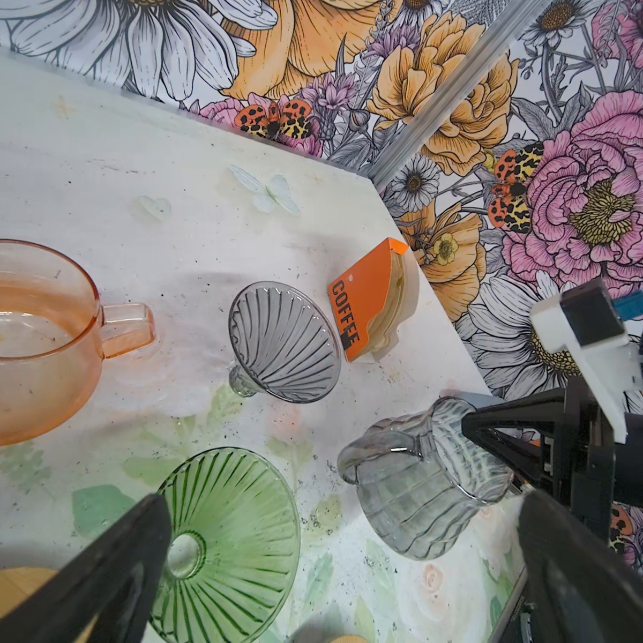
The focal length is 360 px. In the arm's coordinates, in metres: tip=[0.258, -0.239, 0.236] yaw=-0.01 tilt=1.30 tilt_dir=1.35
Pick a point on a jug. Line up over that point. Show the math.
Jug: pixel (4, 336)
Going straight down, the gripper lands at: (119, 616)
Offset right in the picture ≈ -0.131 m
Offset up in the picture ≈ 0.139 m
Picture right, in the arm's axes = (cos(yaw), sin(yaw)) = (cos(-0.01), sin(-0.01)) = (1.000, -0.010)
Picture up, in the arm's axes = (-sin(yaw), cos(yaw)) = (0.010, 1.000)
Move = offset right × picture right + offset up × picture up = -0.131 × (1.000, -0.010) + 0.139 × (0.010, 1.000) = (-0.130, 0.140) m
Target = tip + move = (0.258, -0.239) + (-0.130, 0.140) = (0.128, -0.099) m
Length of the move = √((-0.130)² + 0.140²) = 0.191 m
Lined up to begin with (within 0.02 m)? 0.191 ≥ 0.02, so no
